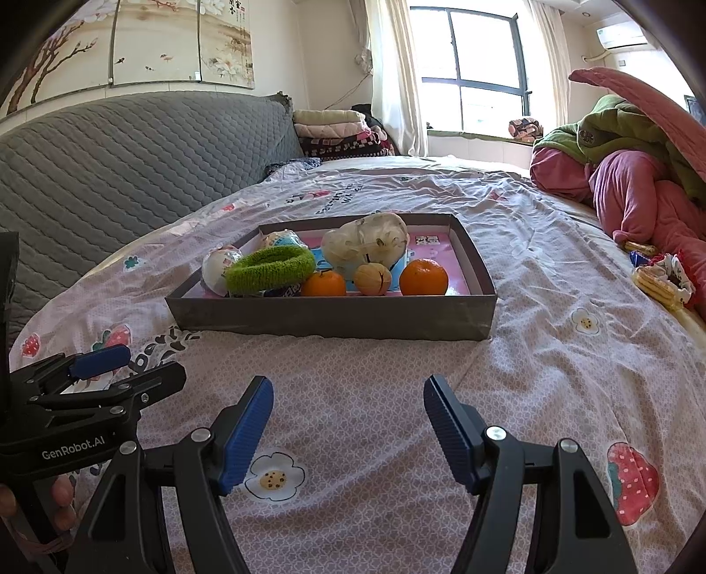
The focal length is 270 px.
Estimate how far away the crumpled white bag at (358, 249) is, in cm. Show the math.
Physical size ~ 8.2 cm
Edge pixels: (326, 261), (408, 232)
Apparent size = sqrt((408 - 326)**2 + (261 - 232)**2) = 87 px
Depth = focal length * physical size / apparent size = 270 * 8.2 / 87 = 25.4 cm
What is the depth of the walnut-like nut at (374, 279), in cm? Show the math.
Physical size ~ 3.3 cm
Edge pixels: (352, 279), (392, 279)
Apparent size = 392 - 352 = 40 px
Depth = focal length * physical size / apparent size = 270 * 3.3 / 40 = 22.3 cm
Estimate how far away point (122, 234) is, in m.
0.566
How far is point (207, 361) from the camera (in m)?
0.190
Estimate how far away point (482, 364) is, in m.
0.160
